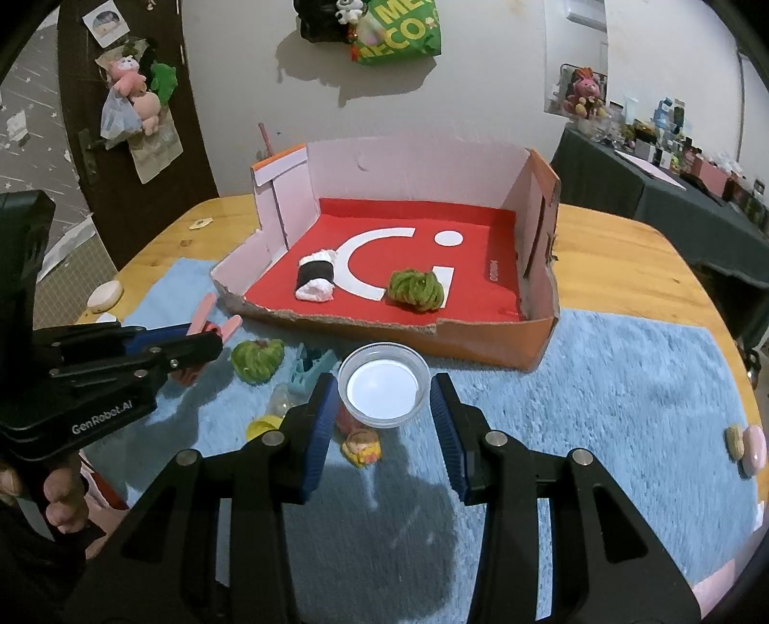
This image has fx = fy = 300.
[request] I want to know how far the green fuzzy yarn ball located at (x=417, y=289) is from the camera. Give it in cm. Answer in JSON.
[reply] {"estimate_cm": 22.8}
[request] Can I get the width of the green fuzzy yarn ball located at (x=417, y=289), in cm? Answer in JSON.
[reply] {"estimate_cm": 2.8}
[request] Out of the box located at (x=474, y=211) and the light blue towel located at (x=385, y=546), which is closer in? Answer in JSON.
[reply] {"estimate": "light blue towel"}
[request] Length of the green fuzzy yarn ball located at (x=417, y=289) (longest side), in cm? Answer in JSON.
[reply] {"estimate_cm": 4.5}
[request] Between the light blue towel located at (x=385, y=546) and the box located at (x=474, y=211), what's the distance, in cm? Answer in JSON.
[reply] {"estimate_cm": 33.3}
